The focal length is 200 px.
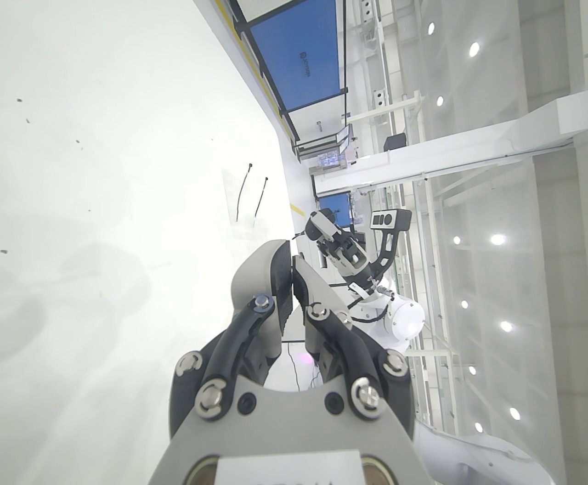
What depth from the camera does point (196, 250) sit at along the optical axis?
9.83 inches

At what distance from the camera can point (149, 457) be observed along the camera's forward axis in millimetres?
169

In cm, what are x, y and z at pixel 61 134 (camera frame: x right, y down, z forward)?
(-15.0, -7.5, 13.5)

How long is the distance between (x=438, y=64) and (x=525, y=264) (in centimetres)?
349.8

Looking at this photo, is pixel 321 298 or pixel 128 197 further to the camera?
pixel 128 197

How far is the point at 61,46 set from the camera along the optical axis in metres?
0.14

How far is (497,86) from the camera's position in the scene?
9.251 feet

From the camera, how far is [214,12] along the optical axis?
122.6 cm

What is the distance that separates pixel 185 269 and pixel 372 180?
128.20 inches

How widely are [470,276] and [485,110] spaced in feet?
8.49

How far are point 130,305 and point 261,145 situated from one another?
449 millimetres

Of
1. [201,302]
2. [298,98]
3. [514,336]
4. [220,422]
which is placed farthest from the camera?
[514,336]

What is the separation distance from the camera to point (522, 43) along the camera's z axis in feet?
8.39

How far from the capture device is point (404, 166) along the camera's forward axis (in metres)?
2.89

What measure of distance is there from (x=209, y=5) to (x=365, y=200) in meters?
3.60

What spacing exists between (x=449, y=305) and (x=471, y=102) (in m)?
3.40

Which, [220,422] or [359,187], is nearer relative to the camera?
[220,422]

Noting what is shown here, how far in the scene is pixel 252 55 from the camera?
5.512 feet

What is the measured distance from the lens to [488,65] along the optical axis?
9.450 ft

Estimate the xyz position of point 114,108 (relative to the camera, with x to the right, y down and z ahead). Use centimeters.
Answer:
(-14.6, -11.7, 17.1)

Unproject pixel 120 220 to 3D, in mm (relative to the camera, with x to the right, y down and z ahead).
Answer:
(-137, -23, 165)

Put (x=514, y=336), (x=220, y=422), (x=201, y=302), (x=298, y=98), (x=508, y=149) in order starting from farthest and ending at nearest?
(x=514, y=336) > (x=508, y=149) > (x=298, y=98) > (x=201, y=302) > (x=220, y=422)

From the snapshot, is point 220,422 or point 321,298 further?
point 321,298
